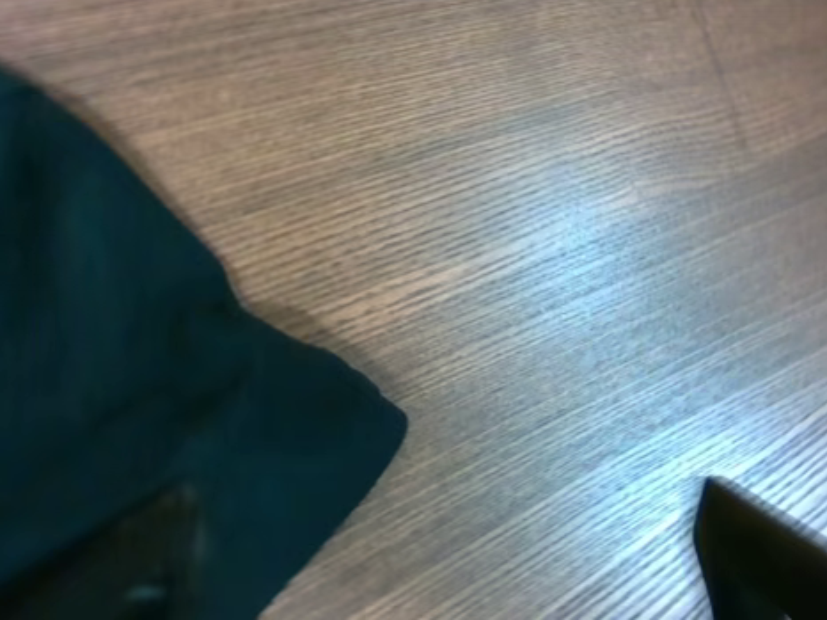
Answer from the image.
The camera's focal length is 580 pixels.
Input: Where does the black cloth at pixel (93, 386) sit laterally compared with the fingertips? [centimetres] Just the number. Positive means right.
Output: -10.2
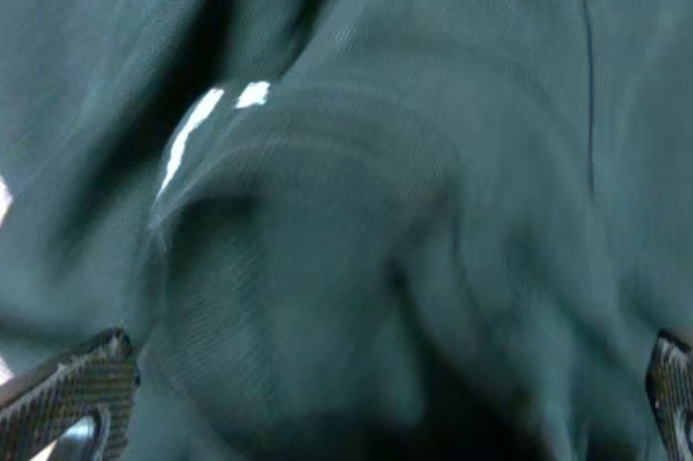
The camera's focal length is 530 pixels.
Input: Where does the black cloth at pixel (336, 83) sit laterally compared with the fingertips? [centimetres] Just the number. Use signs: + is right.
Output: -1.7
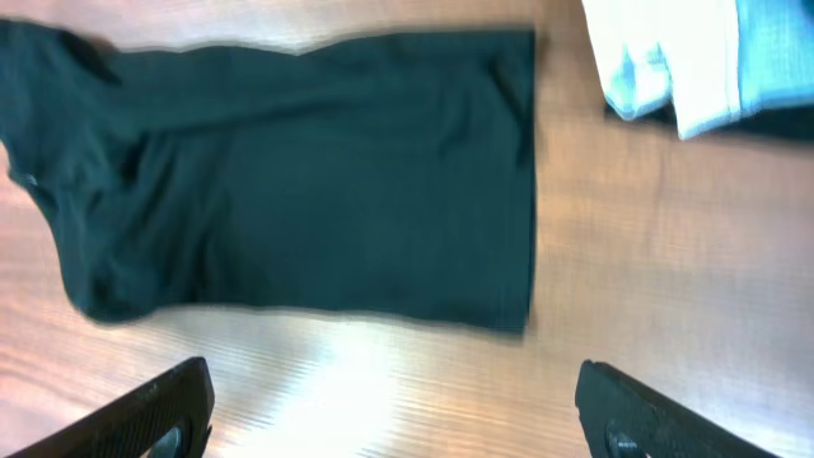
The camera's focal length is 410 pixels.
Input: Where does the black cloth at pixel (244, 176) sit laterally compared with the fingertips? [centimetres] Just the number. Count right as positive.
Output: -15.5
